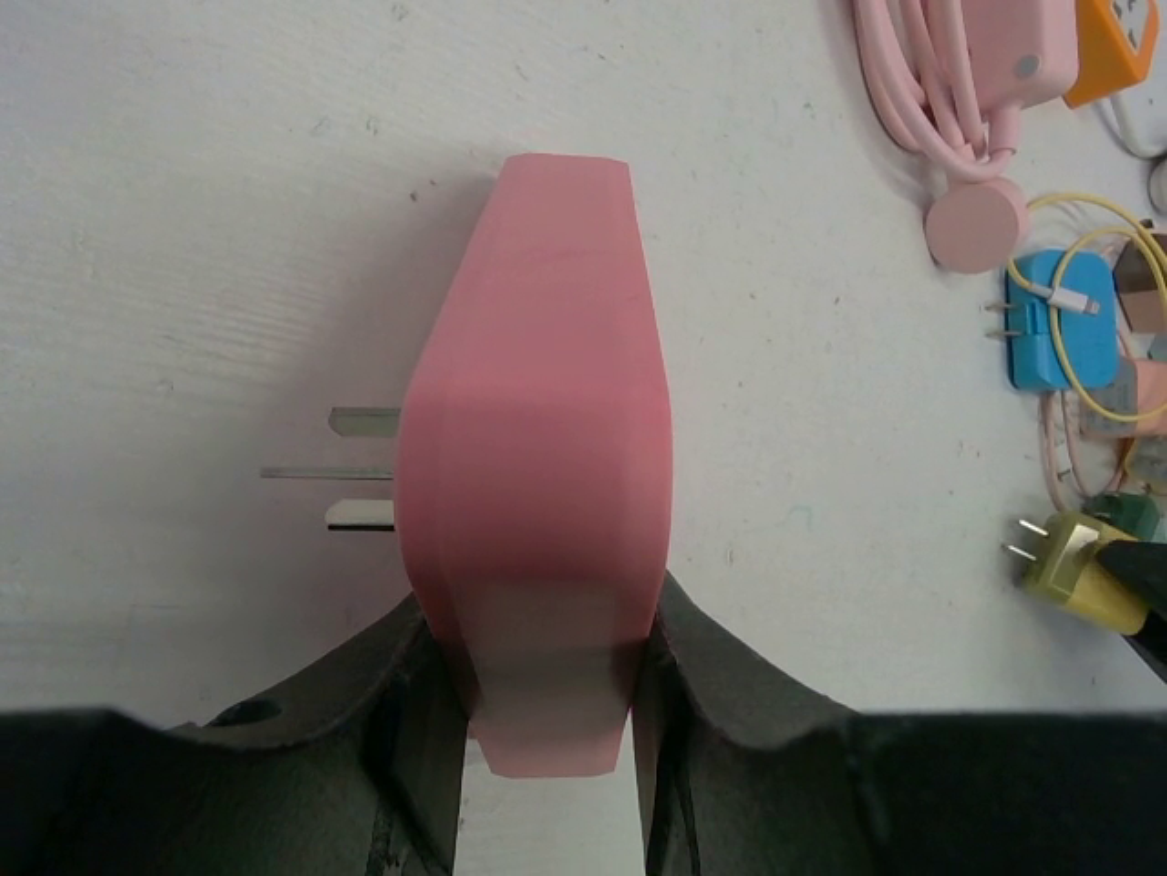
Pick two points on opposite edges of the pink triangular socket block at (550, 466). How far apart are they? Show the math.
Physical span ≈ 2.9 cm
Endpoints: (396, 466), (670, 466)
Span in pixels = 670 - 396 = 274 px
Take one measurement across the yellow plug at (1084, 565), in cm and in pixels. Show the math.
Physical span ≈ 4.2 cm
Endpoints: (1065, 608), (1103, 525)
Span in pixels = √((1103 - 1065)² + (608 - 525)²) = 91 px
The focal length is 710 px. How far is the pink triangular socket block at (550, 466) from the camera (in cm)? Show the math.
Distance = focal length · physical span / span in pixels = 710 · 2.9 / 274 = 7.5 cm
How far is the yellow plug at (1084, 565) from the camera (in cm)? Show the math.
Distance = focal length · physical span / span in pixels = 710 · 4.2 / 91 = 32.8 cm
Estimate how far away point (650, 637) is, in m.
0.104
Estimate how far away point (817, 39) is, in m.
0.259
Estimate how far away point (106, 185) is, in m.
0.140
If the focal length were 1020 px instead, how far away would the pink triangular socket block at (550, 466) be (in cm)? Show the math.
Distance = focal length · physical span / span in pixels = 1020 · 2.9 / 274 = 10.8 cm
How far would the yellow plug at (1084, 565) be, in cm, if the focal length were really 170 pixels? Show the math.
Distance = focal length · physical span / span in pixels = 170 · 4.2 / 91 = 7.8 cm
